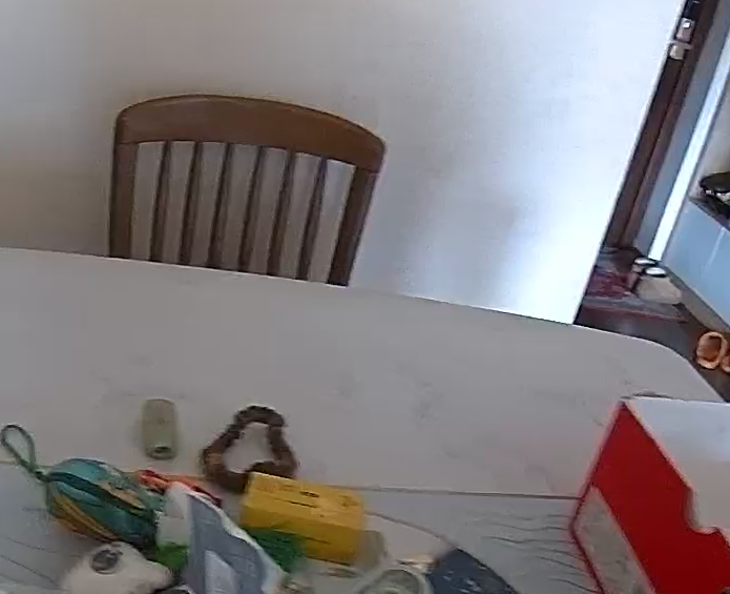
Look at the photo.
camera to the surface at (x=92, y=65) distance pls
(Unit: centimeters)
124.6
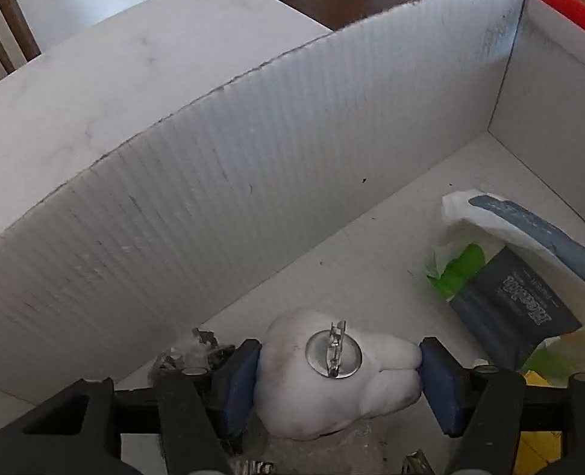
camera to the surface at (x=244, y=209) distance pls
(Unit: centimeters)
16.7
